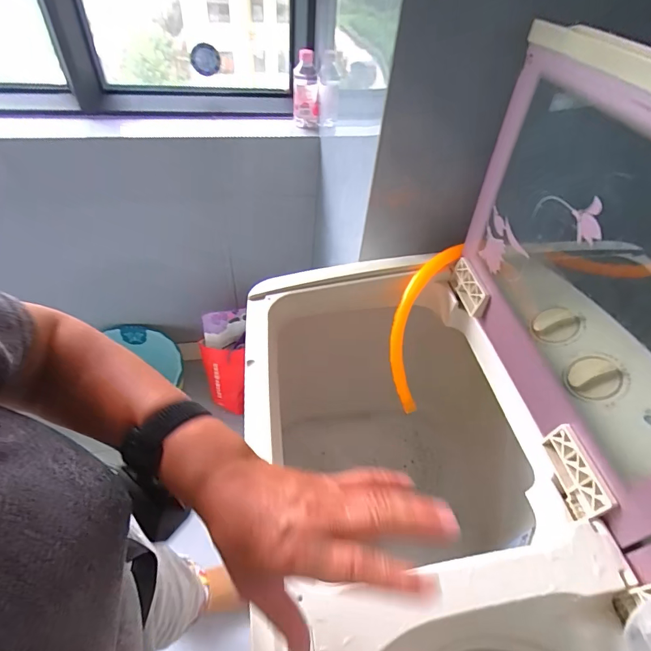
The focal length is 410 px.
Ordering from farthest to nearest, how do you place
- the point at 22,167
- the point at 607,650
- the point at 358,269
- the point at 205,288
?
the point at 205,288 > the point at 22,167 > the point at 358,269 > the point at 607,650

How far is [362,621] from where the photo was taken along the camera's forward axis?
0.394 meters

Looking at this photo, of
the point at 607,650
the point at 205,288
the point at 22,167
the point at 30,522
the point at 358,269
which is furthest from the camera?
the point at 205,288

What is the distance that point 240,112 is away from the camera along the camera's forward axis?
1087 mm

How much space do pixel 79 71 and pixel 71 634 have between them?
3.894ft

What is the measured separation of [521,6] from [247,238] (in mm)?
853

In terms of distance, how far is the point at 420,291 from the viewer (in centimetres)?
71.2

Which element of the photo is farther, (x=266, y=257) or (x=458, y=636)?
(x=266, y=257)

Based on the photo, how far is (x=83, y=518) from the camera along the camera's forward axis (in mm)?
243

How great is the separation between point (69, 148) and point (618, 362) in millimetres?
1183

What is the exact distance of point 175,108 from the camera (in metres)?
1.030

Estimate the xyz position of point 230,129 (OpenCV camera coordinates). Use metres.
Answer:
(-0.256, -0.524, 1.095)

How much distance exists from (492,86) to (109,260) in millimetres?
1021

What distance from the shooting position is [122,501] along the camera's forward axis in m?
0.276

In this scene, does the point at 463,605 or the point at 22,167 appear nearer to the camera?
the point at 463,605

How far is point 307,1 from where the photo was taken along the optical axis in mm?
1146

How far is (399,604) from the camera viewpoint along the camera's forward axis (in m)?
0.400

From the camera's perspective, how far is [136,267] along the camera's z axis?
3.798 feet

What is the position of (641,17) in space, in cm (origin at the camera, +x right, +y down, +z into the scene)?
(36.6, -35.6, 47.3)

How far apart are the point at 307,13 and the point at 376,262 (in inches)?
38.34

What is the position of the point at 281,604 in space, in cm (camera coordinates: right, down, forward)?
(-2.8, 18.1, 26.5)

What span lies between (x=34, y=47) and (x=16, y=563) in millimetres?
1350
